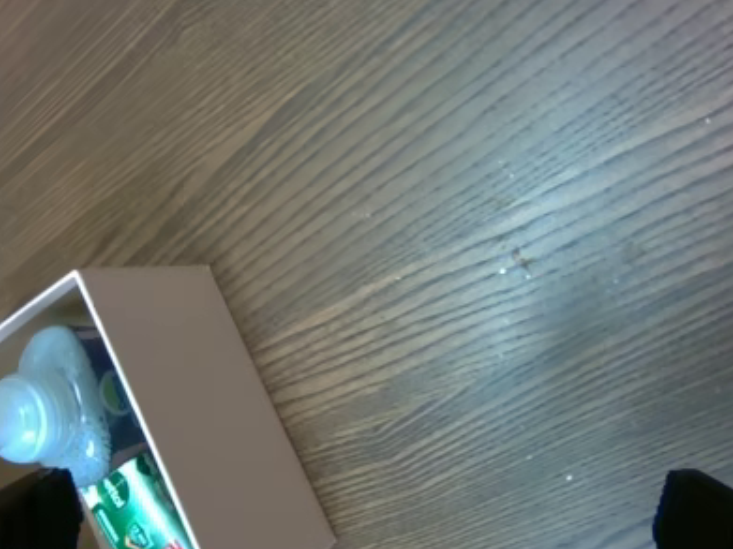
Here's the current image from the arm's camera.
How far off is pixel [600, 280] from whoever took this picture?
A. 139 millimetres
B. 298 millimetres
B
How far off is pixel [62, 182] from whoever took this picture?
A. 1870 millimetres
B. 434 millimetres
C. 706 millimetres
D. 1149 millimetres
B
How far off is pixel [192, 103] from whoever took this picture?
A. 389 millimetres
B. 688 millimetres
A
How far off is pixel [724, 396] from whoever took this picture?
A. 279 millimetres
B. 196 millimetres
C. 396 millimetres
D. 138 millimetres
A
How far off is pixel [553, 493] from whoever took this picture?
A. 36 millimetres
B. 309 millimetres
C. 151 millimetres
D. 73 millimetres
B
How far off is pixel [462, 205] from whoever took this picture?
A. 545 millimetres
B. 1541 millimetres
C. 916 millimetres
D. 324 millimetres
D
